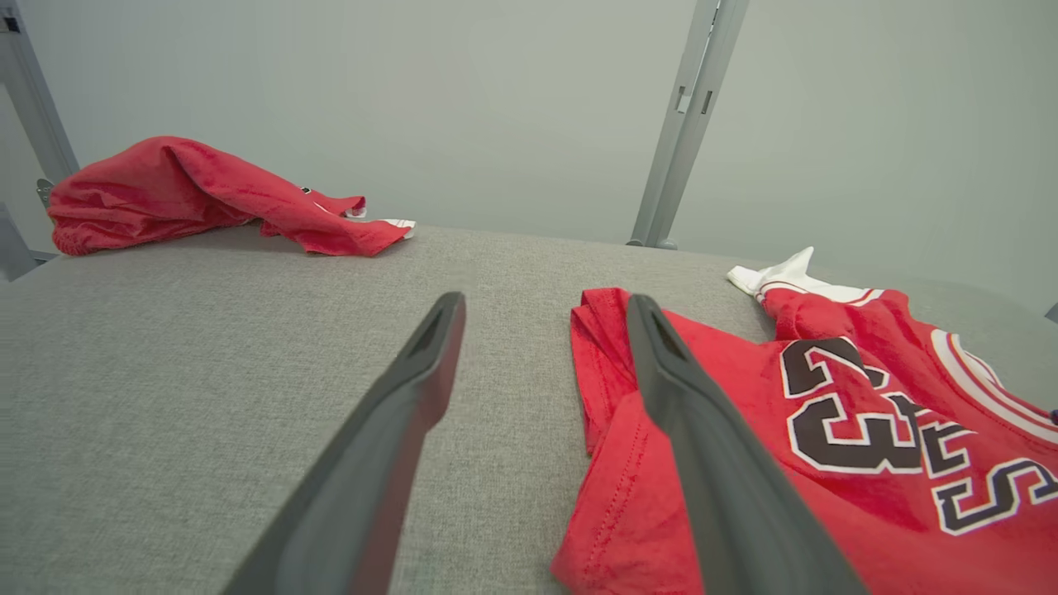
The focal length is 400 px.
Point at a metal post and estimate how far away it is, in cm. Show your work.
Position in the image: (685, 125)
Endpoints: (665, 114), (707, 126)
Size in pixels = √((707 − 665)² + (126 − 114)²) = 44 px
Physical size ≈ 7.4 cm
Distance = focal length × physical size ÷ size in pixels = 400 × 7.4 ÷ 44 = 67.3 cm
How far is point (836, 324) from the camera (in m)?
0.271
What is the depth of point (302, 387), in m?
0.217
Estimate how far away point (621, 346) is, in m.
0.256
